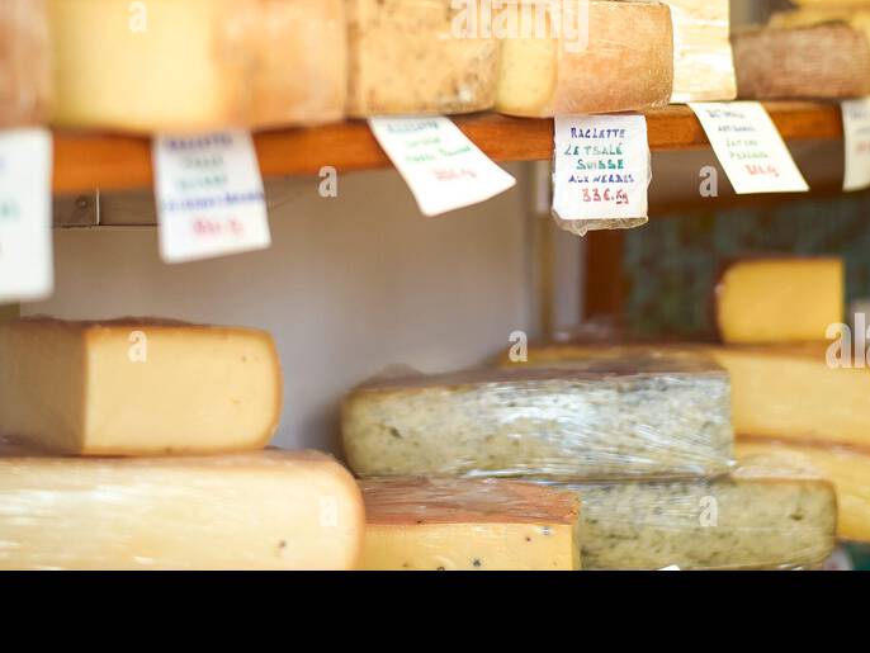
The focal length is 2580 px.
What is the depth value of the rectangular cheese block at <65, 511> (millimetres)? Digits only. 1240
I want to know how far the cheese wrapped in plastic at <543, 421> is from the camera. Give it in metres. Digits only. 1.534
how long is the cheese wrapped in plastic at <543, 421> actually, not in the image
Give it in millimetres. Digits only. 229
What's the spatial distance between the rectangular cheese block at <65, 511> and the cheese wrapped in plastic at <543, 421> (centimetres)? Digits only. 37.4
